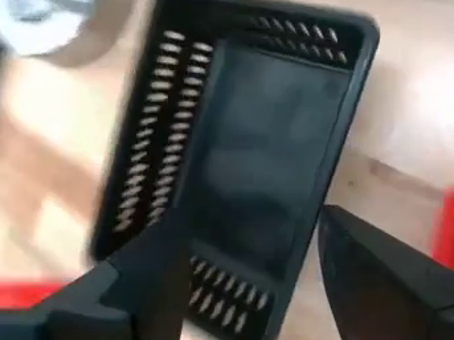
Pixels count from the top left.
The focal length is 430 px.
Prompt: How far must you still advance to be level with the black basket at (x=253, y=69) (inches)?
Response: 7.6 in

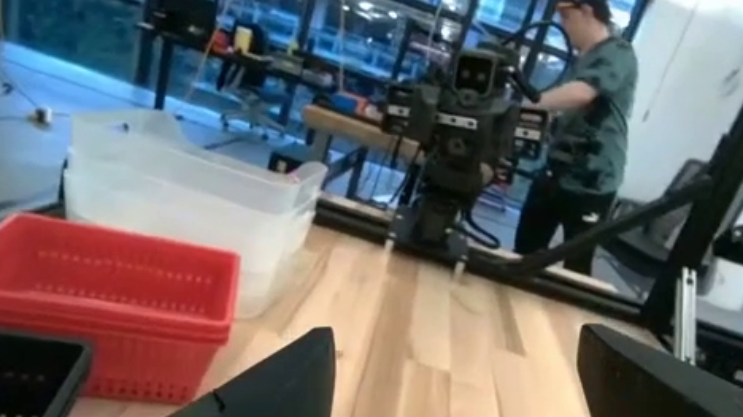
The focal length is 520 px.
Prompt: How far must you still advance to be level with the red basket at (x=50, y=268) (inches)?
Response: 9.9 in

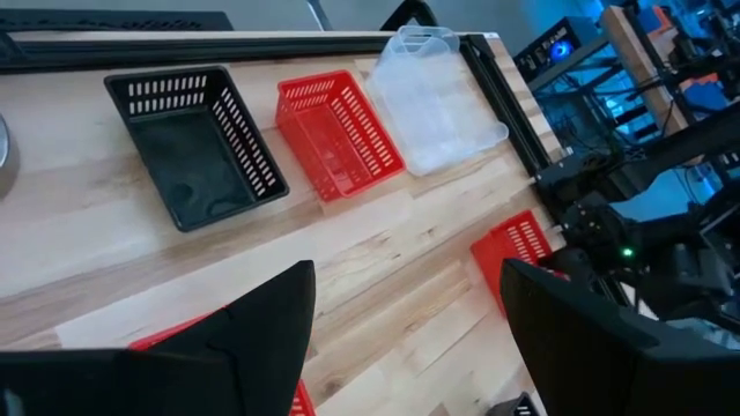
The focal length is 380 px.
Prompt: How far must you still advance to be level with the black basket at (x=214, y=172) (inches)?
Response: 11.7 in

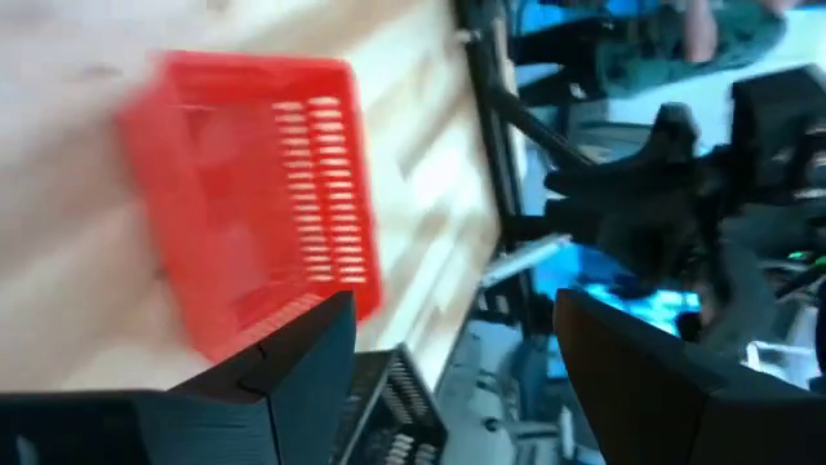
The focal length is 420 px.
Prompt: How far must you still advance to be level with the black basket at (x=391, y=426) (inches)?
Response: 8.6 in

